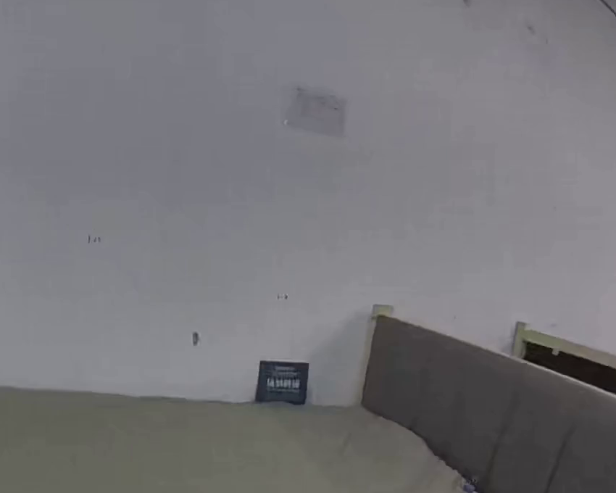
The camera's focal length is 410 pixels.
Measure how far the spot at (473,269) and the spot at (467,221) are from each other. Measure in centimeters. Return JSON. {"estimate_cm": 19.1}
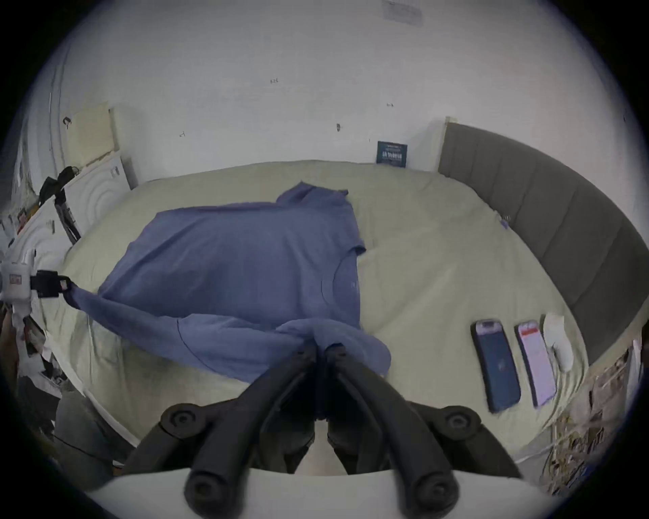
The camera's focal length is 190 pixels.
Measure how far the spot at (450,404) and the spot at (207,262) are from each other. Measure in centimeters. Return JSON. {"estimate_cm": 45.4}
